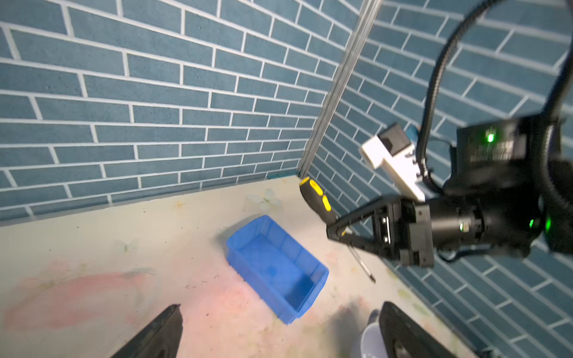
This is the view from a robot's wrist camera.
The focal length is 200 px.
How far does the camera sit from the point at <493, 326>?

49.3 cm.

What's the camera's distance to the point at <351, 215>?

23.8 cm.

What's the camera's distance to the point at <514, 315>?

46.3 cm.

